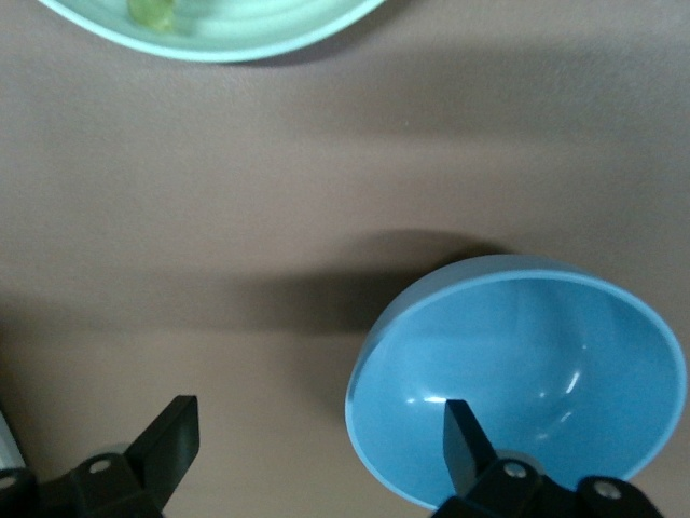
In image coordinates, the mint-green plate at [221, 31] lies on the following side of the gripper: left.
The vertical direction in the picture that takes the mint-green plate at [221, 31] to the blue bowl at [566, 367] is down.
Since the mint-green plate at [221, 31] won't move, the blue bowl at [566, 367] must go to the left in the image to meet it.
